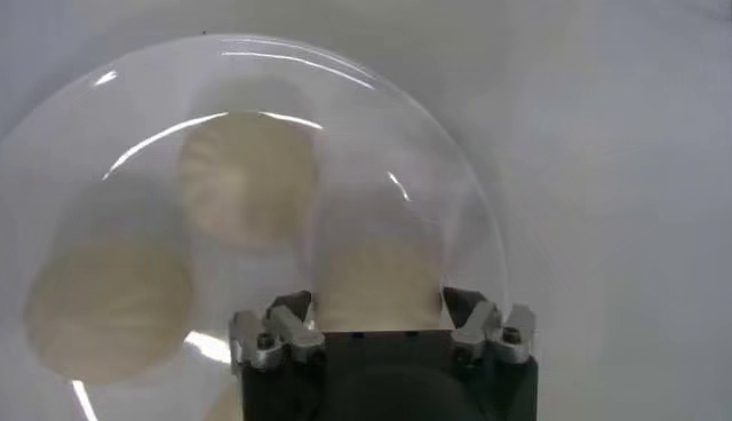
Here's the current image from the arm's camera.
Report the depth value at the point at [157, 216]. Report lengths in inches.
9.1
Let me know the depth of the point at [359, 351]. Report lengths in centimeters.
14.9
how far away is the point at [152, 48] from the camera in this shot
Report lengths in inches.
8.5
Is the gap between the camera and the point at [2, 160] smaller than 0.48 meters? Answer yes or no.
Yes
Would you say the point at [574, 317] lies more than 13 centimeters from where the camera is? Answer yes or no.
Yes
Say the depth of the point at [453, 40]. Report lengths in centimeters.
26.7
